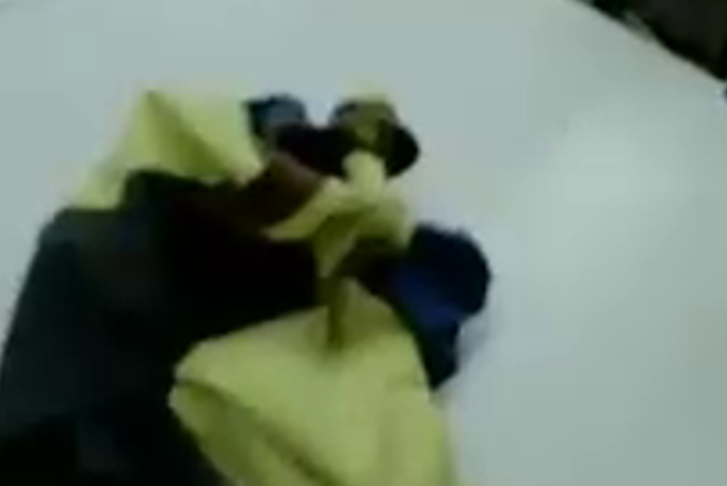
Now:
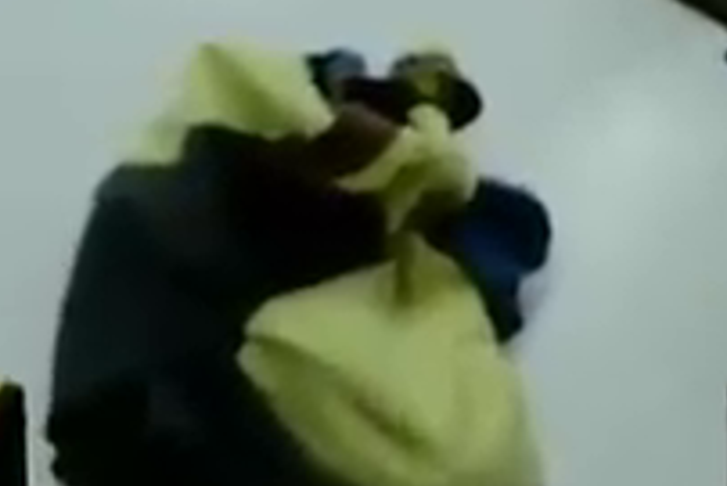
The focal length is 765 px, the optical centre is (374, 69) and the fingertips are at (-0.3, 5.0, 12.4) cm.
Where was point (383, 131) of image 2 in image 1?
[308, 182]
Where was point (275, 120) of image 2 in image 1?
[212, 167]
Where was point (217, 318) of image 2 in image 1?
[149, 362]
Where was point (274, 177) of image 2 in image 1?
[208, 223]
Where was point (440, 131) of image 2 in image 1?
[376, 178]
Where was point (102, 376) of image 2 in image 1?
[38, 417]
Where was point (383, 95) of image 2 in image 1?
[317, 143]
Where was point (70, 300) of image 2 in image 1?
[11, 342]
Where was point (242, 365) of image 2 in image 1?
[172, 407]
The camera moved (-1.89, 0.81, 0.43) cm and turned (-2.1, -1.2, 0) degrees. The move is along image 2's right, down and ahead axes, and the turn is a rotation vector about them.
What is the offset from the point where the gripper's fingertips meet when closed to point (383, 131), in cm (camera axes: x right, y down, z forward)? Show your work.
Same point in image 1: (308, 182)
Lens distortion: small
With the camera's turn undone = (308, 182) rotated by (2.1, 1.2, 0) degrees = (324, 153)
Disparity in x = 324 - 383 = -59 px
Pixels from centre = 324 - 374 = -50 px
Depth = (focal length * move right - pixels from centre * move ahead) / disparity = (765 * (-1.89) - (-50) * 0.43) / (-59) = (-1445.85 - (-21.5)) / (-59) = -1424.35 / (-59) = 24.1 cm
Right of the camera = (x - centre x) * depth / focal length = (383 - 374) * 24.1 / 765 = 0.3 cm
Down from the camera = (y - centre y) * depth / focal length = (131 - 69) * 24.1 / 765 = 2.0 cm
Offset = (right, down, depth) - fingertips = (0.3, 2.0, 24.1) - (-0.3, 5.0, 12.4) = (0.6, -3.0, 11.7) cm
Between the fingers? no
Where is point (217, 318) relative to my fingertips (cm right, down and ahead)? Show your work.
Same point in image 1: (149, 362)
Lens distortion: too large to triangulate
Depth: about 23.8 cm
Right of the camera: about -5.2 cm
Down from the camera: about 8.2 cm
Offset = (right, down, depth) - fingertips = (-5.2, 8.2, 23.8) - (-0.3, 5.0, 12.4) = (-4.9, 3.2, 11.4) cm
Between the fingers? no
